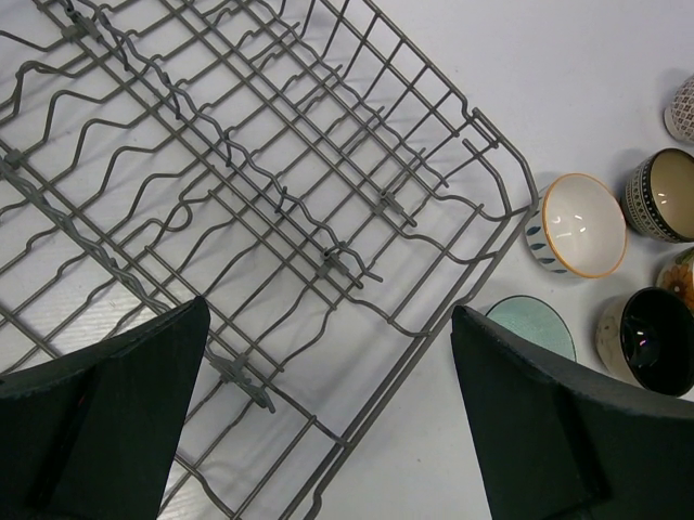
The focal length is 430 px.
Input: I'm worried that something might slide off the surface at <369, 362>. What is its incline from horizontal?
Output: 1 degree
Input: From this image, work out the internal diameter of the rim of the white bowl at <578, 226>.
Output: 11 cm
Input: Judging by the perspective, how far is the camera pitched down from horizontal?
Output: 68 degrees
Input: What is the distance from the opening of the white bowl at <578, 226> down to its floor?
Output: 5 cm
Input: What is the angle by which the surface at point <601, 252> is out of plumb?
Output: 23 degrees
